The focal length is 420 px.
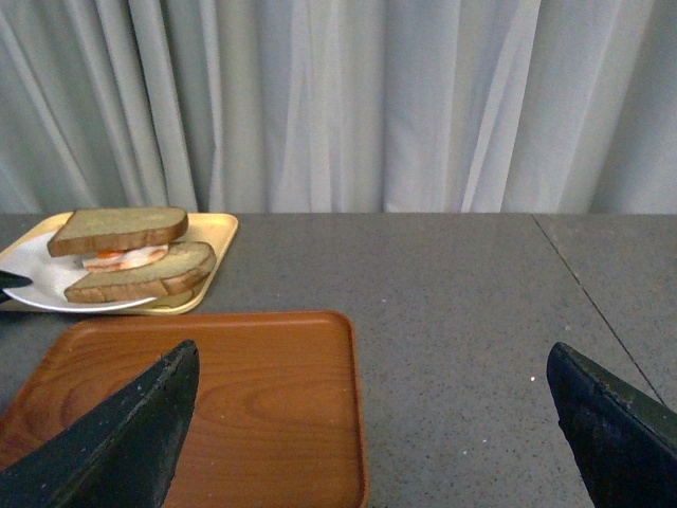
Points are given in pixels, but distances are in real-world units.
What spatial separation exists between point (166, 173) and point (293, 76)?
0.251m

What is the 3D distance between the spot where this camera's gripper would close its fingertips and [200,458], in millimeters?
297

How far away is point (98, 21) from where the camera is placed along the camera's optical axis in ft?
1.753

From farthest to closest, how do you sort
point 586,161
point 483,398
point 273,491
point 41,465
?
point 586,161 → point 483,398 → point 273,491 → point 41,465

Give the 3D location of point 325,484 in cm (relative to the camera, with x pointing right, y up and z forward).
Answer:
(-1.0, -17.0, 31.5)

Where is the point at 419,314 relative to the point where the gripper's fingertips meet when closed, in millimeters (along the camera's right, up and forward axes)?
(83, -41, 377)

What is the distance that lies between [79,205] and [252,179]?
29.4 cm

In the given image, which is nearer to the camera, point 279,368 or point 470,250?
point 279,368

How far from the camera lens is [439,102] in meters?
0.552

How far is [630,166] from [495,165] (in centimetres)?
21.3

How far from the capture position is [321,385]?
39.3 centimetres

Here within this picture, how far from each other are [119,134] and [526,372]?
613 mm

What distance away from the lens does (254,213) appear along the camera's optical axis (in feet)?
2.272

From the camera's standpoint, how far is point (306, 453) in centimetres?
33.6

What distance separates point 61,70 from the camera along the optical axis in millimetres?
587

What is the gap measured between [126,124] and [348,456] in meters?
0.545

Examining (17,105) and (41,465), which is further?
(17,105)

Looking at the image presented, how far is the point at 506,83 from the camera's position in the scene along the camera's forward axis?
53.5 cm

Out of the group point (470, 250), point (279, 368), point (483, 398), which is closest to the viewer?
point (483, 398)

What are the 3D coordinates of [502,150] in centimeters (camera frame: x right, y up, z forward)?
(23.3, 15.4, 59.6)

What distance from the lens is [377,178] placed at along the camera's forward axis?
668 millimetres

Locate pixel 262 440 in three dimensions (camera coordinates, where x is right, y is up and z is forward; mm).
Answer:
(-63, -150, 346)

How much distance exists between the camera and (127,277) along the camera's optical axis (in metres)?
0.464

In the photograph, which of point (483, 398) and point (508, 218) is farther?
point (508, 218)

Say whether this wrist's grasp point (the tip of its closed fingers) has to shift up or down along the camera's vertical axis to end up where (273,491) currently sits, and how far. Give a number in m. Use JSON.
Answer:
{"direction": "down", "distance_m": 0.151}

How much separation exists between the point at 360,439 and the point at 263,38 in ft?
1.599

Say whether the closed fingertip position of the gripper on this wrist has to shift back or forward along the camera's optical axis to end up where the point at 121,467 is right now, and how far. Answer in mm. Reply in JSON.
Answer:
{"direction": "back", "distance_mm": 31}
